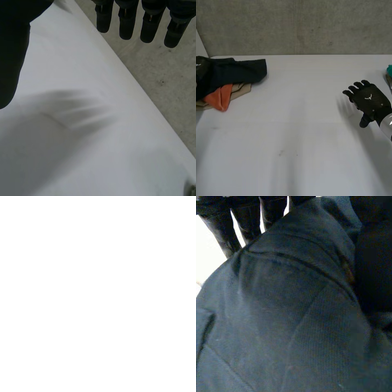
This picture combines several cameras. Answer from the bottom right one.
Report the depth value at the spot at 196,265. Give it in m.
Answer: 0.430 meters
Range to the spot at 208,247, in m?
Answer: 0.428 meters
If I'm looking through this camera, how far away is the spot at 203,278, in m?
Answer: 0.437 meters
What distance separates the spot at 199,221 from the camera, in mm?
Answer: 416 millimeters
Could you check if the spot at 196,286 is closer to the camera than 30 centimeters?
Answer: no
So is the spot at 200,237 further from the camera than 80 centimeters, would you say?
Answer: no
